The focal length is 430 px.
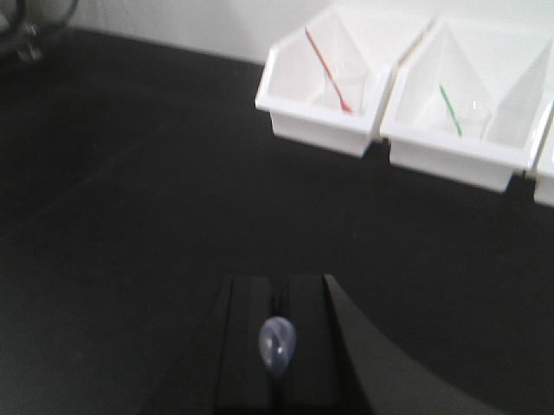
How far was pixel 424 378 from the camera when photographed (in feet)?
0.23

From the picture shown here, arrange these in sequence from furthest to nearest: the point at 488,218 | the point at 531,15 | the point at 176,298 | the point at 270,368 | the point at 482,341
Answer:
the point at 531,15 → the point at 488,218 → the point at 176,298 → the point at 482,341 → the point at 270,368

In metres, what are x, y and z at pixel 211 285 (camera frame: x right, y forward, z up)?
(-0.059, 0.386, -0.083)

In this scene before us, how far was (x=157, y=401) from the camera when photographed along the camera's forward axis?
0.07 m

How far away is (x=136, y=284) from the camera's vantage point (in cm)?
38.9

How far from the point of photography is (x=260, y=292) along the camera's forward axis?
0.341ft

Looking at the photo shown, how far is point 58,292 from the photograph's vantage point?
0.39m

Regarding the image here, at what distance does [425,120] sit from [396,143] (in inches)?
4.12

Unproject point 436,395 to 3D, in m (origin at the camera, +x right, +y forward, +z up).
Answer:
(0.024, 0.065, -0.030)

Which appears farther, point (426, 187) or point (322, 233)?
point (426, 187)

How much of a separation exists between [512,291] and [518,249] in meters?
0.06

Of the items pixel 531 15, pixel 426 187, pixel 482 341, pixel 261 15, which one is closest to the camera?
pixel 482 341

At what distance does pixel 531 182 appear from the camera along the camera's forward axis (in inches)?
18.93

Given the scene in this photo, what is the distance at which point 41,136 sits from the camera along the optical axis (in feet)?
1.94

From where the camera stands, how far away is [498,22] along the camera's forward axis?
0.56 meters

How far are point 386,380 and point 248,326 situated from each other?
0.03 m

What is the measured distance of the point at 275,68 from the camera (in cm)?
53.1

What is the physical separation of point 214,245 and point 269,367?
0.35m

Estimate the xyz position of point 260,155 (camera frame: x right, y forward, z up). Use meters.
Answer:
(-0.021, 0.540, 0.049)

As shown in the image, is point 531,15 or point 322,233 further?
point 531,15

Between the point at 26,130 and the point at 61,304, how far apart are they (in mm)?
341

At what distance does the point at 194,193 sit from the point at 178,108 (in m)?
0.21

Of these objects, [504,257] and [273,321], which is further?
[504,257]
